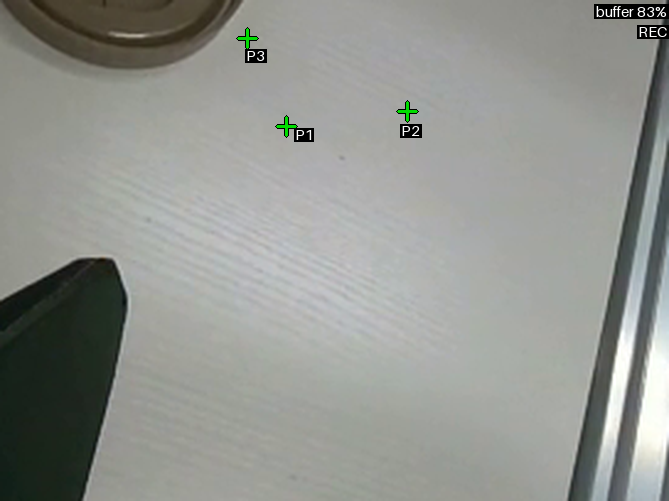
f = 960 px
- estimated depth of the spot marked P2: 46.2 cm
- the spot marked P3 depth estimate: 43.8 cm
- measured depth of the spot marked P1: 43.6 cm
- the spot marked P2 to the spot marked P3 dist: 8.5 cm
